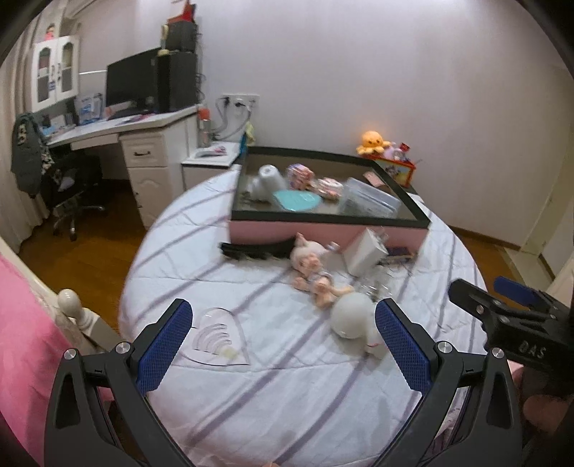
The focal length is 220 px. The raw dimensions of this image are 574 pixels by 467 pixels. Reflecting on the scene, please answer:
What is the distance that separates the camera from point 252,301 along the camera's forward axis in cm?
21.6

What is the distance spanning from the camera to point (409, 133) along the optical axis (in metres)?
1.230

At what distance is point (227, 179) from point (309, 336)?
0.328 metres

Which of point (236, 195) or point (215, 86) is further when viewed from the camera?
point (215, 86)

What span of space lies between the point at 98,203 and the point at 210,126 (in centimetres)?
119.1

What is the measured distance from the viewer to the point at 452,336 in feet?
0.610

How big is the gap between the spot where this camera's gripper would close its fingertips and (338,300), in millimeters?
91

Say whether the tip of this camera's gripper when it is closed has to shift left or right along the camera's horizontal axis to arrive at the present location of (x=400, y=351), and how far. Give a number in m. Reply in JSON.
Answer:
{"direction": "right", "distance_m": 0.051}

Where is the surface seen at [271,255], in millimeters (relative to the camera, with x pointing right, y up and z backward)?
(-12, -23, -270)

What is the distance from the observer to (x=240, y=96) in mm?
1209

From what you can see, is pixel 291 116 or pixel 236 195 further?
pixel 291 116

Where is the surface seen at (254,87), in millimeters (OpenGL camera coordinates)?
(-170, 946, -1171)

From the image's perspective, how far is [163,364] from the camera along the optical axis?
0.071 metres

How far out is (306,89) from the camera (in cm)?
115.7

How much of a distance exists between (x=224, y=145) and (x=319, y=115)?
2.134 ft

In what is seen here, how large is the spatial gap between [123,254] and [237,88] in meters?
1.276

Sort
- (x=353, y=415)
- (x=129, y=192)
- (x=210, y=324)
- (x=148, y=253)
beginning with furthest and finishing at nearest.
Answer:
(x=129, y=192) > (x=148, y=253) > (x=210, y=324) > (x=353, y=415)

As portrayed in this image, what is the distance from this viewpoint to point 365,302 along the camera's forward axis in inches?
7.36

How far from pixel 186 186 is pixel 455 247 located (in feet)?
4.380

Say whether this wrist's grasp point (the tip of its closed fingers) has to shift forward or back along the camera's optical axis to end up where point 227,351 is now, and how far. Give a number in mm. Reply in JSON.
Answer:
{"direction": "forward", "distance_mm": 41}

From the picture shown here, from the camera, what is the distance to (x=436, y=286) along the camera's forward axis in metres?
0.248

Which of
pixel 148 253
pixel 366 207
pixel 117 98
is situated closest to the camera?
pixel 148 253

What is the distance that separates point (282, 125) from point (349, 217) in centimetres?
128.2

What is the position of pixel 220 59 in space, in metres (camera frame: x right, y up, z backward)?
(-0.395, 1.132, -1.044)

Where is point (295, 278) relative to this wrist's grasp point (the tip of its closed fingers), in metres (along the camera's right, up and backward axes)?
(0.016, -0.013, -0.115)

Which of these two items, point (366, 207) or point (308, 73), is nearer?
point (366, 207)

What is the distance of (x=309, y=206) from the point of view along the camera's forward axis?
0.296m
